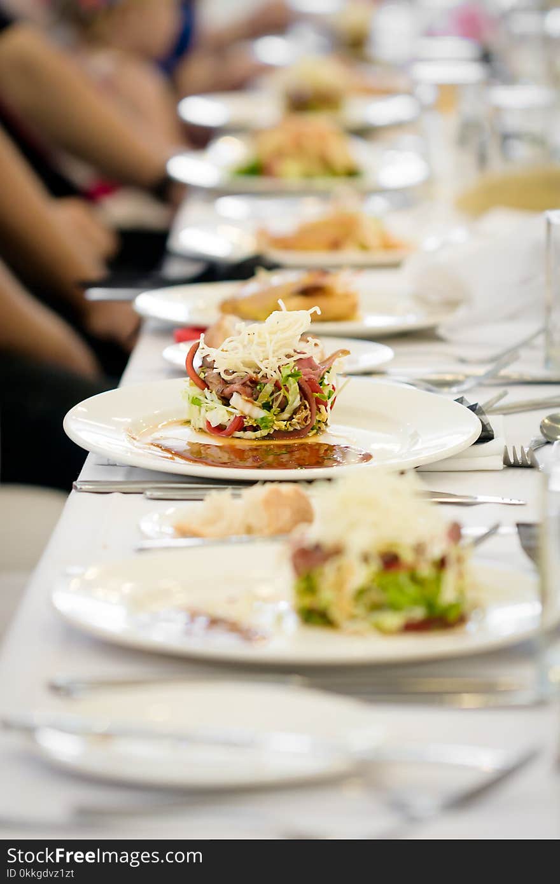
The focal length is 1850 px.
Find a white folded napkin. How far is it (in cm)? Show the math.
Pixel: (483, 275)
Edge pixels: (414, 294), (543, 257)
Span in the image = √((543 - 414)² + (294 - 257)²) = 134 px
Real span ≈ 13.9 cm
Depth = focal length · real span / span in the image = 1850 · 13.9 / 134 = 191.9 cm
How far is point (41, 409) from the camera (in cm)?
204.1
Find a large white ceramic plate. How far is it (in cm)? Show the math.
Pixel: (269, 612)
Edge pixels: (53, 598), (534, 626)
Span in the image = √((534 - 53)² + (626 - 598)²) = 482 px
Real span ≈ 28.5 cm
Depth = focal length · real span / span in the image = 1850 · 28.5 / 482 = 109.4 cm
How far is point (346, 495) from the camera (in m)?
1.08
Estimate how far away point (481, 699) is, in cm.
104.3
